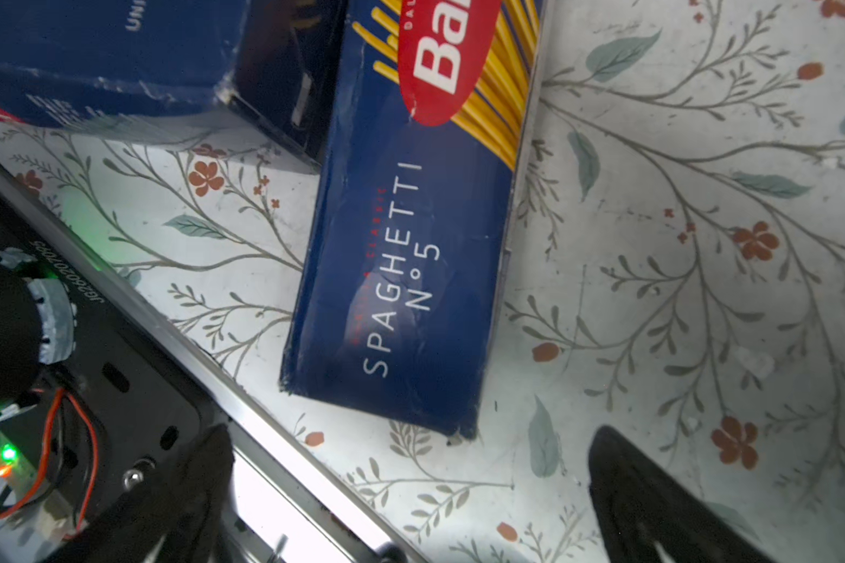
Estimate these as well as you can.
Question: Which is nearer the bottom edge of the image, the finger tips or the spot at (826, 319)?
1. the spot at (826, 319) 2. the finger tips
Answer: 2

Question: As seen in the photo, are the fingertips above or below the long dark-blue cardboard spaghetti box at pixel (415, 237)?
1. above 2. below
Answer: 2

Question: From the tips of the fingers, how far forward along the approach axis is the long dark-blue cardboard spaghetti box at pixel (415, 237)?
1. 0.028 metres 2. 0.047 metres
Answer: 2

